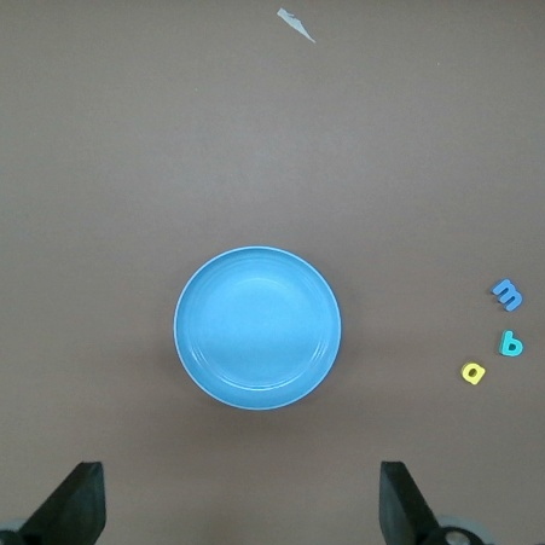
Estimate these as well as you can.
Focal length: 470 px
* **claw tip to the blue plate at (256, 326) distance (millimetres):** 411
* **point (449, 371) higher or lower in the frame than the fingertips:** higher
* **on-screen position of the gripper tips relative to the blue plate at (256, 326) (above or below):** below
